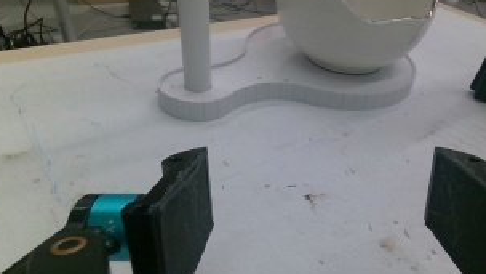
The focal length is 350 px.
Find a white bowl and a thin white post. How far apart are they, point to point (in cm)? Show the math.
White bowl: at (354, 18), depth ≈ 25.4 cm
Thin white post: at (194, 61), depth ≈ 24.7 cm
Difference across the image ≈ 12.0 cm
Depth difference = 25.4 - 24.7 = 0.7 cm
Distance = √(difference across the image² + depth difference²) = √(12.0² + 0.7²) = 12.0 cm
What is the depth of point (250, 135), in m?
0.248
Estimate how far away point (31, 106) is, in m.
0.244
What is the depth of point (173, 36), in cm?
37.0
